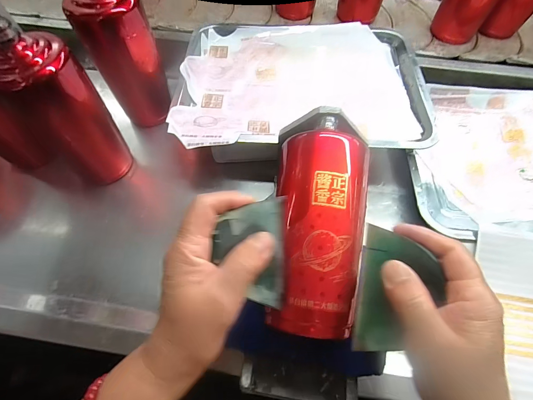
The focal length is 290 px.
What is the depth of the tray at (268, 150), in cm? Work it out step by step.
Edges: (170, 102), (431, 102)
Physical size ≈ 38.6 cm
Size in the image = 431 - 170 = 261 px
Distance = focal length × physical size / size in the image = 290 × 38.6 / 261 = 42.9 cm
